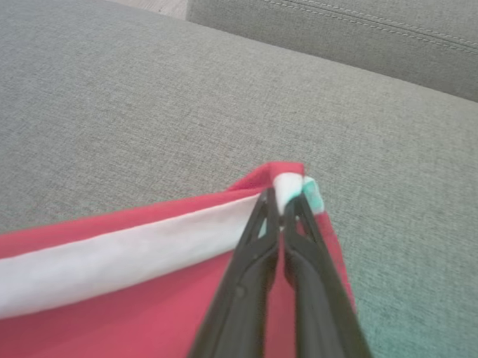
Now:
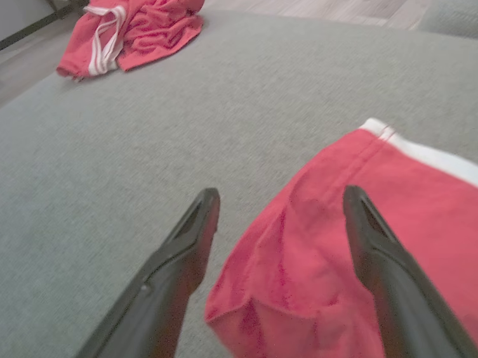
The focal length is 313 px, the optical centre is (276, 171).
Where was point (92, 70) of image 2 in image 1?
out of view
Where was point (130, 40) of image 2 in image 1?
out of view
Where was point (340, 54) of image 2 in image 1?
out of view
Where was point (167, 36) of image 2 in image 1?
out of view
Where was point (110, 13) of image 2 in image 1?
out of view
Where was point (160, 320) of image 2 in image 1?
on the gripper
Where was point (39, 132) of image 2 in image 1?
out of view
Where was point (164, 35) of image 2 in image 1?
out of view
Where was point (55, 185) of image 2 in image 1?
out of view
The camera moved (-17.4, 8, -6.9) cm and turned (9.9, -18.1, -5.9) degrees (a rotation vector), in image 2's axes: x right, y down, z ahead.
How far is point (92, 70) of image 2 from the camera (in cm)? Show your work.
Same point in image 1: out of view, so can't triangulate
Depth by eye: about 37.6 cm
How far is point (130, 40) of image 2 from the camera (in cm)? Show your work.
Same point in image 1: out of view, so can't triangulate
Depth by eye: about 39.3 cm
